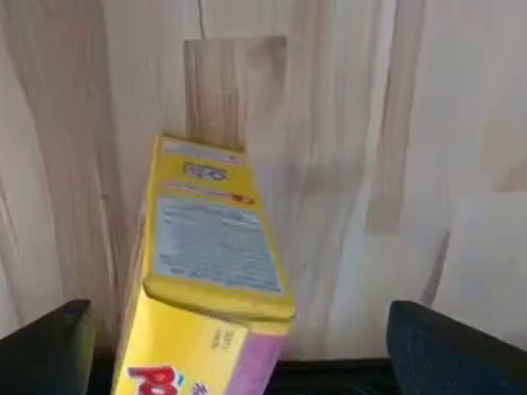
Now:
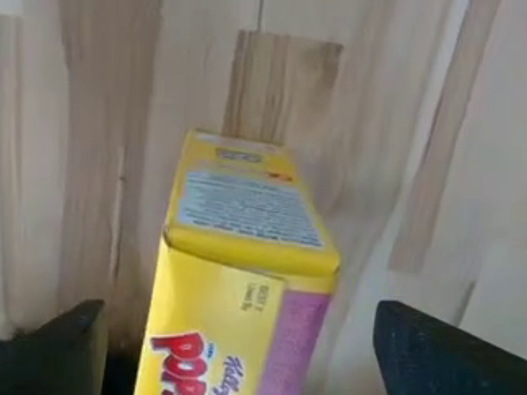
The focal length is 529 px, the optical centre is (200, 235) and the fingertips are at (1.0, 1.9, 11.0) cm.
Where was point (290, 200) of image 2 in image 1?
[254, 232]
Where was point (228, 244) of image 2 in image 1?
[200, 294]
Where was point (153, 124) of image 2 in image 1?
[121, 140]
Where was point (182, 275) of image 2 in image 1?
[159, 320]
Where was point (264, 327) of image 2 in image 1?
[228, 362]
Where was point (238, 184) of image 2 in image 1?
[206, 214]
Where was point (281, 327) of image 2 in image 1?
[243, 362]
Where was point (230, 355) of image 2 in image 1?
[197, 382]
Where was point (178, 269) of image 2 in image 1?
[155, 315]
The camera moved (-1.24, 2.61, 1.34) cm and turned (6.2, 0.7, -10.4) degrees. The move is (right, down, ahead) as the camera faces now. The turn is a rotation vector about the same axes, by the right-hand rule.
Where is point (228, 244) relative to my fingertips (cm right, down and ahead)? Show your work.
Same point in image 1: (200, 294)
Lens distortion: small
Without the rotation = (200, 294) rotated by (-6.2, -0.7, 10.4) degrees = (177, 351)
Shift in y = 351 - 244 = 107 px
Pixels from centre = 351 - 235 = 116 px
Depth = (focal length · move down - pixels from centre · move ahead) / shift = (529 · 2.61 - 116 · 1.34) / 107 = (1380.69 - 155.44) / 107 = 1225.25 / 107 = 11.5 cm
Right of the camera = (x - centre x) · depth / focal length = (228 - 200) · 11.5 / 529 = 0.6 cm
Down from the camera = (y - centre y) · depth / focal length = (244 - 235) · 11.5 / 529 = 0.2 cm
Offset = (right, down, depth) - fingertips = (0.6, 0.2, 11.5) - (1.0, 1.9, 11.0) = (-0.4, -1.7, 0.5) cm
Would closing now pinch that exact spot? maybe
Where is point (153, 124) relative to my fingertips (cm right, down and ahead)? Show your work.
Same point in image 1: (121, 140)
Lens distortion: small
Without the rotation = (121, 140) rotated by (-6.2, -0.7, 10.4) degrees = (129, 185)
Shift in y = 185 - 124 = 61 px
Pixels from centre = 185 - 235 = -50 px
Depth = (focal length · move down - pixels from centre · move ahead) / shift = (529 · 2.61 - (-50) · 1.34) / 61 = (1380.69 - (-67)) / 61 = 1447.69 / 61 = 23.7 cm
Right of the camera = (x - centre x) · depth / focal length = (153 - 200) · 23.7 / 529 = -2.1 cm
Down from the camera = (y - centre y) · depth / focal length = (124 - 235) · 23.7 / 529 = -5.0 cm
Offset = (right, down, depth) - fingertips = (-2.1, -5.0, 23.7) - (1.0, 1.9, 11.0) = (-3.1, -6.9, 12.7) cm
Would closing now pinch that exact spot? no
